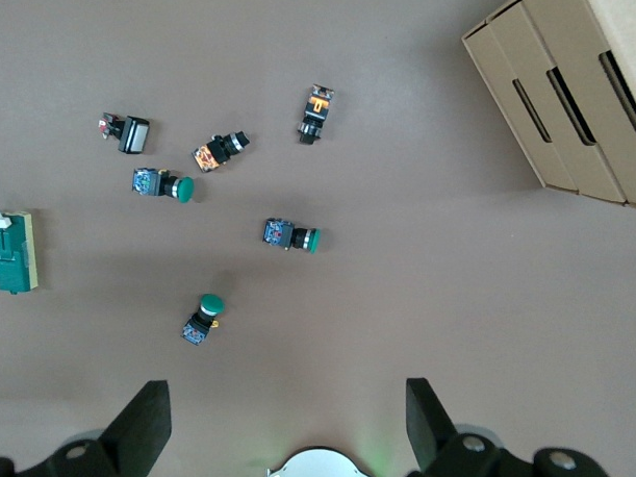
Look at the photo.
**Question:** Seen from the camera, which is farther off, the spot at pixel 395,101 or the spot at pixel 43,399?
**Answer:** the spot at pixel 43,399

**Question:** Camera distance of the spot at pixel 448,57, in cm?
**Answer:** ~54.1 cm

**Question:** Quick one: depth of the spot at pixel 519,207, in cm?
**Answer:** ~58.9 cm

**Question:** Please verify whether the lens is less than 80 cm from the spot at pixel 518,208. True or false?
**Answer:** true

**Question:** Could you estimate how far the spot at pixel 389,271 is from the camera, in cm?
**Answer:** ~62.0 cm

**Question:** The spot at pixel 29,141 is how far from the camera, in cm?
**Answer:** ~58.4 cm

